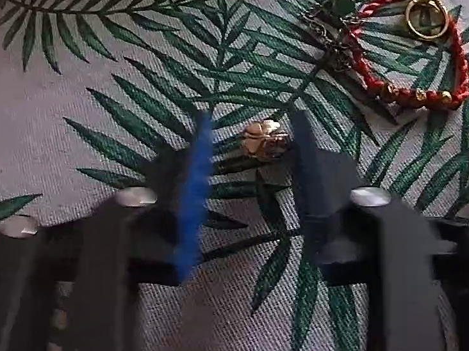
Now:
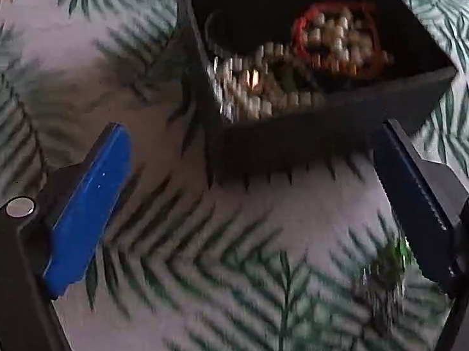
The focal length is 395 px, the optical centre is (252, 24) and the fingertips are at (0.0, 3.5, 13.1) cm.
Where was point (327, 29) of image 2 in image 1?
out of view
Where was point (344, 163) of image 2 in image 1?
out of view
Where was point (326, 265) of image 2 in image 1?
[268, 2]
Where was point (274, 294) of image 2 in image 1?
[210, 31]
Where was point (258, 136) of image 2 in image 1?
out of view
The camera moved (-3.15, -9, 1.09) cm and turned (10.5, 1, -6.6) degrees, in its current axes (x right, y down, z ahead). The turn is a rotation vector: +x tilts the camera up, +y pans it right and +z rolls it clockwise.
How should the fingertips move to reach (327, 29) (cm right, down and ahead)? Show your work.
Same point in image 1: out of view, so can't triangulate
Estimated depth ≈ 23.5 cm
Right of the camera = (x − centre x) × depth ÷ focal length = (327 − 252) × 23.5 ÷ 395 = 4.5 cm
Down from the camera = (y − centre y) × depth ÷ focal length = (29 − 24) × 23.5 ÷ 395 = 0.3 cm
From the fingertips = (right, down, depth) − fingertips = (4.5, 0.3, 23.5) − (0.0, 3.5, 13.1) = (4.5, -3.2, 10.4) cm
Would the fingertips close on that exact spot? no
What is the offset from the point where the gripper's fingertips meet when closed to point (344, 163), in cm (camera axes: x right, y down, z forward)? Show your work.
Same point in image 1: out of view, so can't triangulate
Estimated depth ≈ 20.2 cm
Right of the camera ≈ 5.0 cm
Down from the camera ≈ 7.6 cm
From the fingertips = (right, down, depth) − fingertips = (5.0, 7.6, 20.2) − (0.0, 3.5, 13.1) = (5.0, 4.1, 7.1) cm
Would the fingertips close on that exact spot? no
